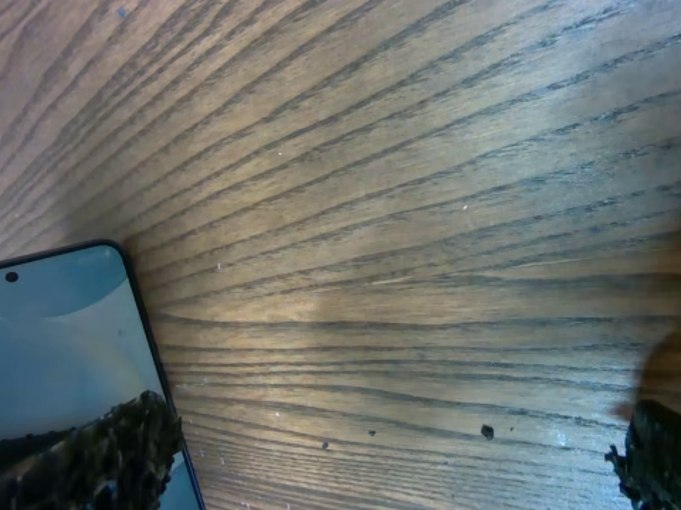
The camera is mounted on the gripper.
the phone at (33, 344) horizontal side vs hand:
Left
the phone at (33, 344) camera distance:
7 inches
